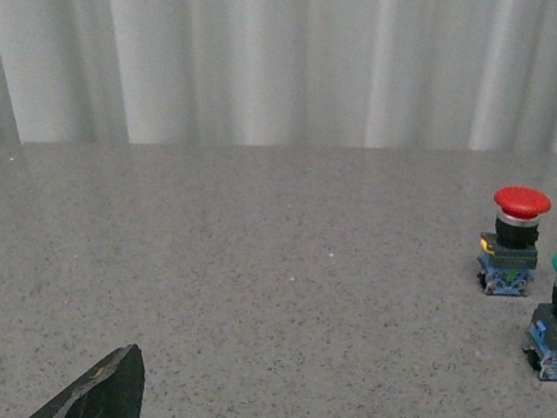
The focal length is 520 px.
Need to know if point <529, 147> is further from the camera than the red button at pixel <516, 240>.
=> Yes
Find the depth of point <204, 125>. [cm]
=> The depth is 70.8 cm.
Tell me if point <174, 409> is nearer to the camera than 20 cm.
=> No
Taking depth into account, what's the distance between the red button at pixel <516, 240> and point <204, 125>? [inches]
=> ~18.1 in
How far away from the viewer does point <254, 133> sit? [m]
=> Its depth is about 0.684 m.
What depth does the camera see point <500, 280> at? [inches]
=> Somewhere near 14.6 in.
